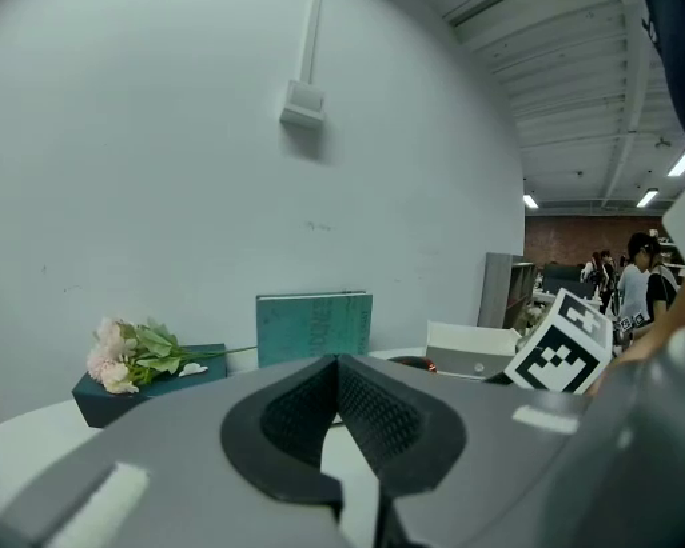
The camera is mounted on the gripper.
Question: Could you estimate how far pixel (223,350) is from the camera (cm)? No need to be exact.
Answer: About 35 centimetres from the camera.

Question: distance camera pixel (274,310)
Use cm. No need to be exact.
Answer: Somewhere near 37 centimetres.

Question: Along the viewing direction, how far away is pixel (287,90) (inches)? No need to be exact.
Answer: Looks like 12 inches.

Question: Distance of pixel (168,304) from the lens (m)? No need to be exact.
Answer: 0.30 metres from the camera.

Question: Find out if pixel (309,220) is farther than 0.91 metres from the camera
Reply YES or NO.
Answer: NO

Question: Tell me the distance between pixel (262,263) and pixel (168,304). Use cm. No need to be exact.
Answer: The distance is about 20 centimetres.

